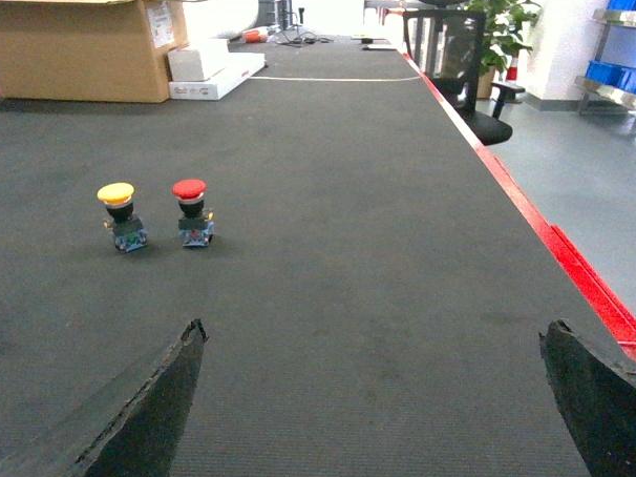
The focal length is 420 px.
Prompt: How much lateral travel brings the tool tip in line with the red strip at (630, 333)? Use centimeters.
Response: right: 28.0

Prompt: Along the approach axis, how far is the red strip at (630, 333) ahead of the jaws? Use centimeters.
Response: 23.4

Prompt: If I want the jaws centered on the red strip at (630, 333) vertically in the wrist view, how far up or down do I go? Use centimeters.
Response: down: 21.6

